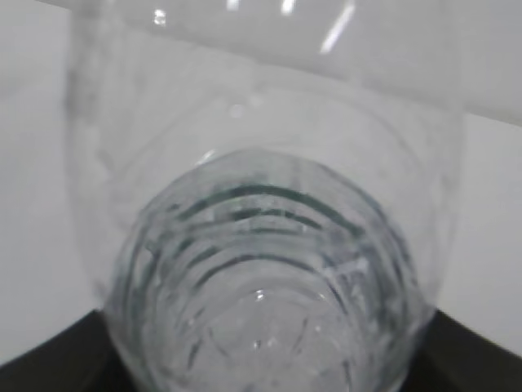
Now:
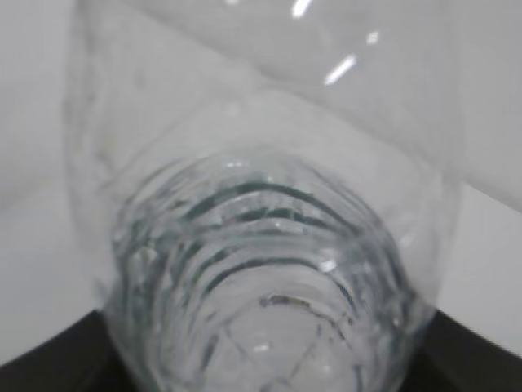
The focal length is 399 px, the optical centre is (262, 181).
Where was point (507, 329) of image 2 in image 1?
out of view
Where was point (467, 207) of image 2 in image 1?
[488, 133]
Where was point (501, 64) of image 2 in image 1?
out of view
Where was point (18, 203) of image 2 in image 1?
out of view
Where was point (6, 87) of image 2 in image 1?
out of view
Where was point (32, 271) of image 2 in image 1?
out of view
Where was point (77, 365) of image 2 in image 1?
on the gripper
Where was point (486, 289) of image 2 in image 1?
out of view
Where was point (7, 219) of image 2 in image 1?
out of view
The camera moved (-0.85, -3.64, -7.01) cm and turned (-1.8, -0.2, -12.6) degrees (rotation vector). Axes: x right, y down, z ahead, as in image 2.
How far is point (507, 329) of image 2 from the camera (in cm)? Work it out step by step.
In image 1: out of view, so can't triangulate
Depth ~ 33.1 cm
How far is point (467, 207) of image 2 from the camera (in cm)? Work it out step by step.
In image 1: (488, 133)
Lens distortion: small
Without the rotation = (488, 133) rotated by (1.8, 0.2, 12.6) degrees = (497, 171)
Parallax in y = 171 - 207 = -36 px
Pixels from centre = 171 - 181 = -10 px
Depth = (focal length * move down - pixels from centre * move ahead) / parallax = (399 * (-3.64) - (-10) * (-7.01)) / (-36) = (-1452.36 - 70.1) / (-36) = -1522.46 / (-36) = 42.3 cm
